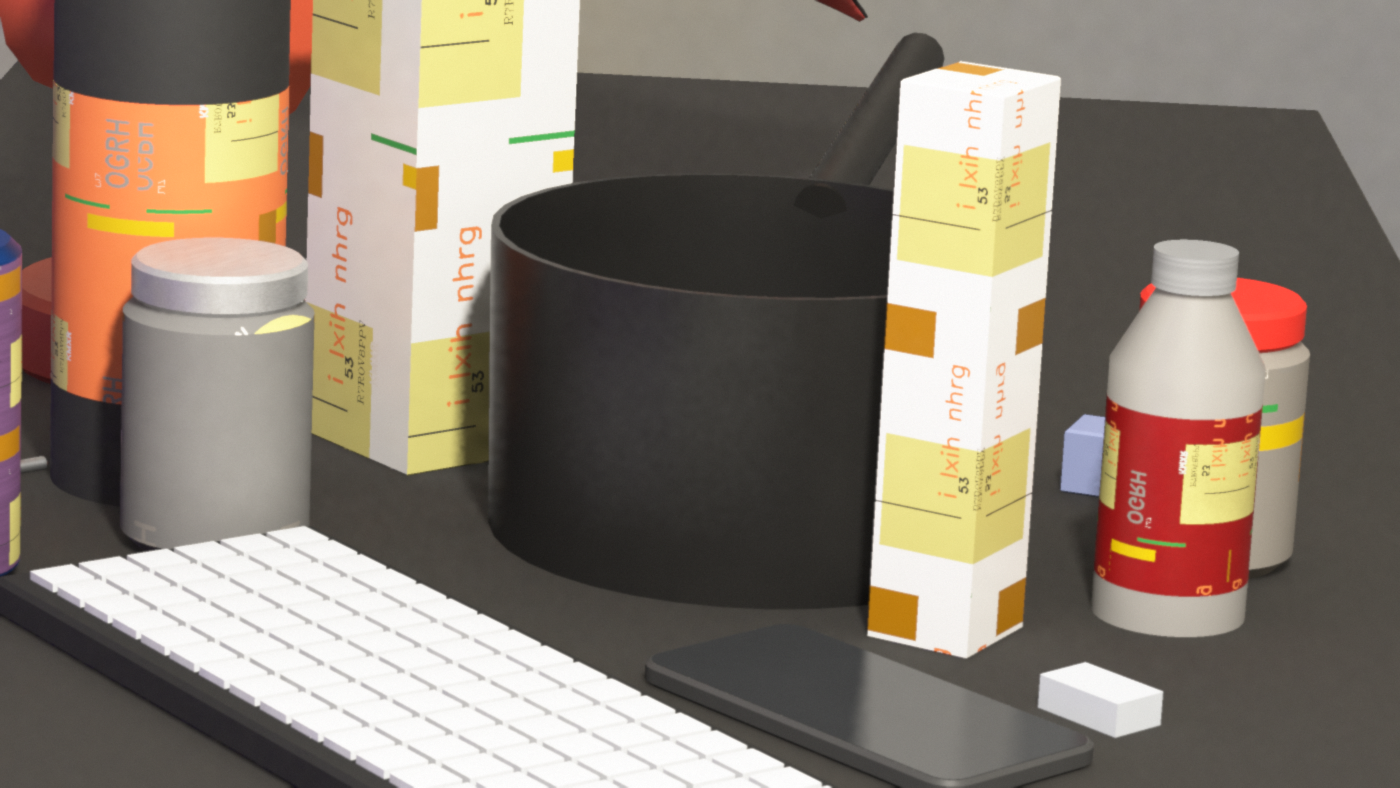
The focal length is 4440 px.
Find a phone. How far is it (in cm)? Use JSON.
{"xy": [868, 711], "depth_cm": 146.0}
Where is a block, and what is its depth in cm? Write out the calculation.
Pixel: (1100, 699)
Endpoints: (1040, 677), (1159, 722)
Size in the image = √((1159 - 1040)² + (722 - 677)²) = 127 px
Real size ≈ 4.3 cm
Depth = focal length · real size / size in the image = 4440 · 4.3 / 127 = 150.3 cm
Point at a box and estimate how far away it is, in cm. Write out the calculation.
Pixel: (962, 356)
Endpoints: (940, 652), (982, 65)
Size in the image = √((982 - 940)² + (652 - 65)²) = 589 px
Real size ≈ 20.5 cm
Depth = focal length · real size / size in the image = 4440 · 20.5 / 589 = 154.5 cm
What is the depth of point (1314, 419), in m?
1.868
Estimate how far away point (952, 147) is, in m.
1.502
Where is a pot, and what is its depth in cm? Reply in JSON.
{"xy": [700, 386], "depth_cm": 156.3}
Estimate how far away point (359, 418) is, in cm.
174.5
